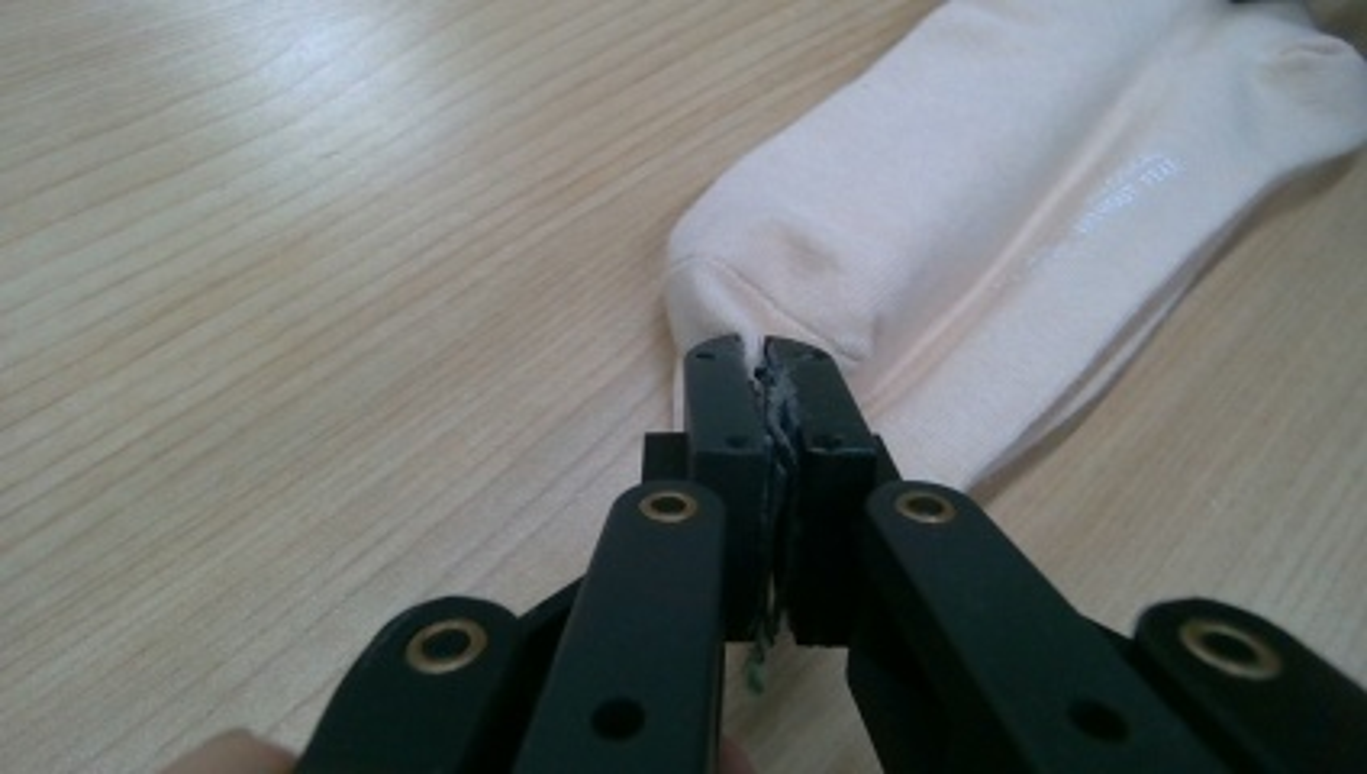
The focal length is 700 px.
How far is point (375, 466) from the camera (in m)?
0.110
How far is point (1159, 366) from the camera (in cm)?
13.0
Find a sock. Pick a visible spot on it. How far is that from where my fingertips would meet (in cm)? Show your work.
Where the fingertips would meet: at (743, 433), depth ≈ 11.4 cm
Sock: at (965, 233), depth ≈ 11.5 cm
Forward = object depth - fingertip depth = 11.5 - 11.4 = 0.1 cm
Right of the fingertips ≈ 3.7 cm
Down from the fingertips ≈ -3.3 cm
Total distance = sqrt(forward^2 + right^2 + down^2) = sqrt(0.1^2 + 3.7^2 + (-3.3)^2) = 5.0 cm
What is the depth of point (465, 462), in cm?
11.2
